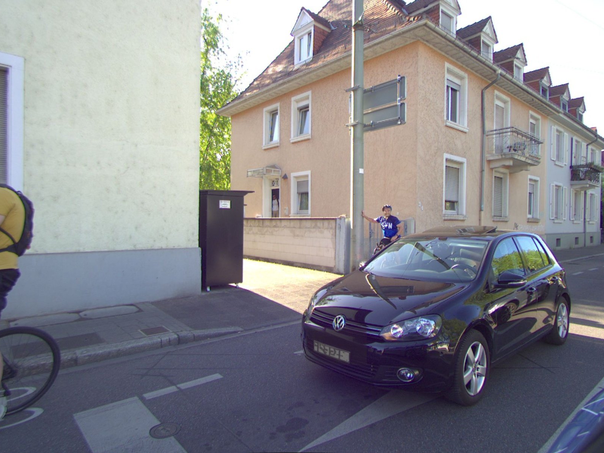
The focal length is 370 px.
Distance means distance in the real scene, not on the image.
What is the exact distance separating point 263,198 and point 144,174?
39.7 feet

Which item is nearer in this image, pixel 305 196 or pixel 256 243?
pixel 256 243

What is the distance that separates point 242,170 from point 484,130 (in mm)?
11640

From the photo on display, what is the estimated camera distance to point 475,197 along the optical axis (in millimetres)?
14864

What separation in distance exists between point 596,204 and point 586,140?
5.56 m

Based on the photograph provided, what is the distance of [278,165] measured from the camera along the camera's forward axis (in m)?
17.6

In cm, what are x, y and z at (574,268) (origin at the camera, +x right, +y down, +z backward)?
(942, 141, -1325)

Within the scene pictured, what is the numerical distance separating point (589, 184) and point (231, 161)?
23.4 meters

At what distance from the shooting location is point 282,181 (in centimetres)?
1741

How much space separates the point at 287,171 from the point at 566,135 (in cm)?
1755

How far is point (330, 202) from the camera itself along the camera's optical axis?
15135mm

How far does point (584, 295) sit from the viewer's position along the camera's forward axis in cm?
825

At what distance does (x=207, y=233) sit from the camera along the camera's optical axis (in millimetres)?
7335

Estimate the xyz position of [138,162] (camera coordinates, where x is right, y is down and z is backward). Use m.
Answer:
(-2.84, -1.07, -6.43)

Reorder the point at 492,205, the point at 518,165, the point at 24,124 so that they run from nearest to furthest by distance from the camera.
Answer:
the point at 24,124
the point at 492,205
the point at 518,165

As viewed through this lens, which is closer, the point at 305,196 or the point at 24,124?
the point at 24,124

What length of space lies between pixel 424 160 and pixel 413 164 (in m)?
0.45

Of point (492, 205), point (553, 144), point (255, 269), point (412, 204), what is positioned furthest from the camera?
point (553, 144)

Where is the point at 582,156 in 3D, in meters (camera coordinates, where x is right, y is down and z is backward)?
(18.63, -4.47, -25.40)

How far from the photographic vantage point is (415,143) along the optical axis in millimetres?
12226

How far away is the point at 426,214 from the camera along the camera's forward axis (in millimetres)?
12543

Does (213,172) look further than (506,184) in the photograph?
Yes

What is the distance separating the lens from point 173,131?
6.83 metres
